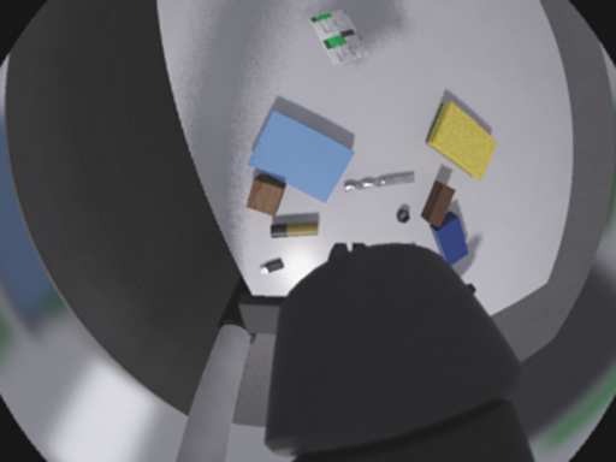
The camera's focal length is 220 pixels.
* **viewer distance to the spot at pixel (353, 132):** 269 millimeters.
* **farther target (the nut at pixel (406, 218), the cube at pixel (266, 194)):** The nut.
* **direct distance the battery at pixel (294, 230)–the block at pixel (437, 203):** 214 millimeters.
